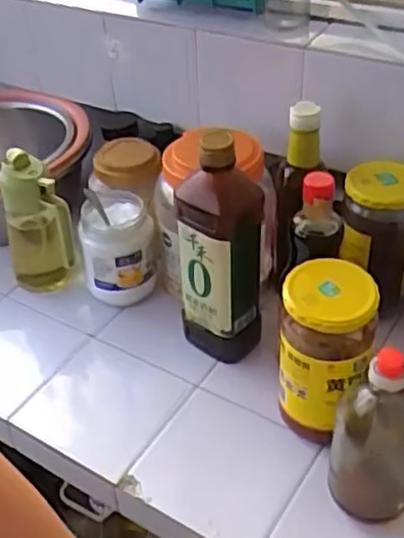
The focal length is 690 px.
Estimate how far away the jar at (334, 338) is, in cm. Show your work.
Edges: (333, 257), (319, 441)
True size ≈ 17.9 cm
Apparent size = √((333 - 319)² + (441 - 257)²) = 185 px
Depth = focal length · true size / apparent size = 690 · 17.9 / 185 = 66.8 cm
